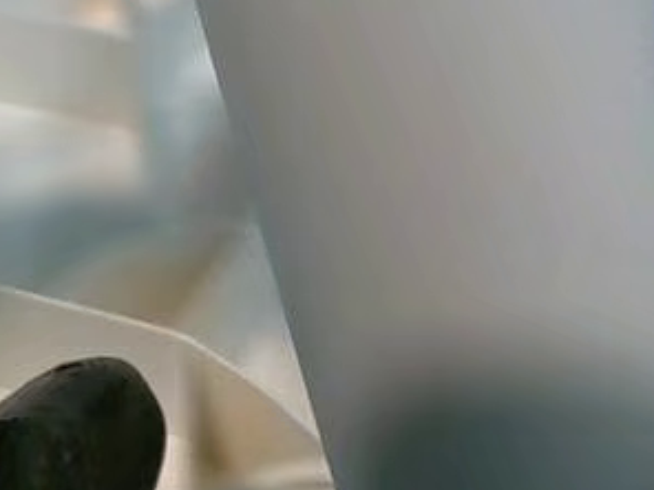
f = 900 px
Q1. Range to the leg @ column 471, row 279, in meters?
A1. 0.068 meters from the camera.

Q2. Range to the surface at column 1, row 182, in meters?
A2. 0.253 meters from the camera.

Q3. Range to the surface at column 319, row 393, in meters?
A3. 0.076 meters from the camera.

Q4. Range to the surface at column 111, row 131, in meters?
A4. 0.278 meters from the camera.

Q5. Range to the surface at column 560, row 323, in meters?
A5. 0.068 meters from the camera.

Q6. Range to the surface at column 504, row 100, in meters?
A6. 0.065 meters from the camera.

